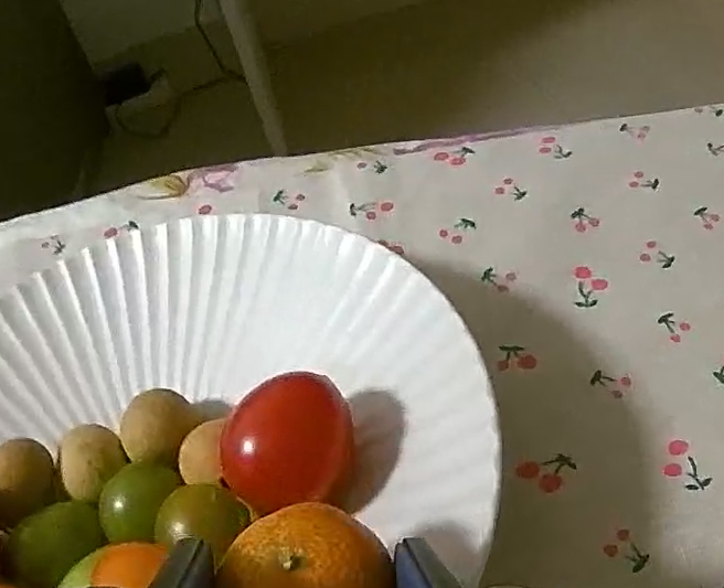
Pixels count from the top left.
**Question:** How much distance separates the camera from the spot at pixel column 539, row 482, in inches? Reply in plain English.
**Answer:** Along the camera's viewing axis, the spot at pixel column 539, row 482 is 9.1 in out.

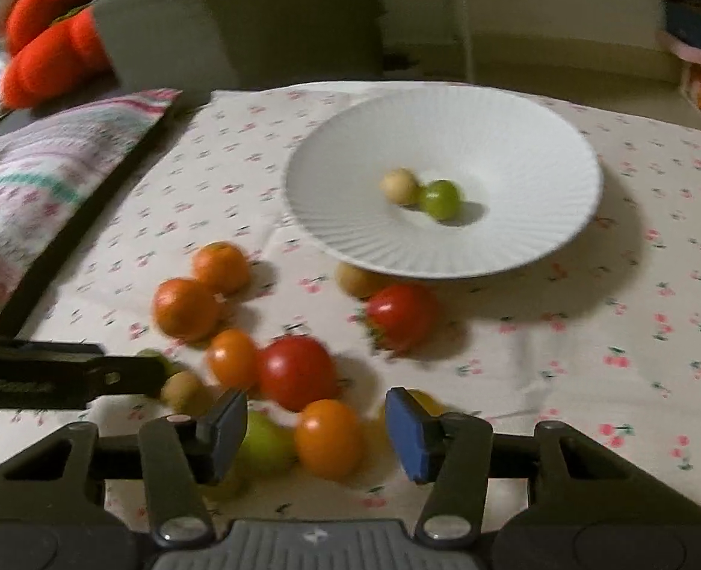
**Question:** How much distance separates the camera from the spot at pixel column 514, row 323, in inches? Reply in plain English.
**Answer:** Along the camera's viewing axis, the spot at pixel column 514, row 323 is 9.4 in out.

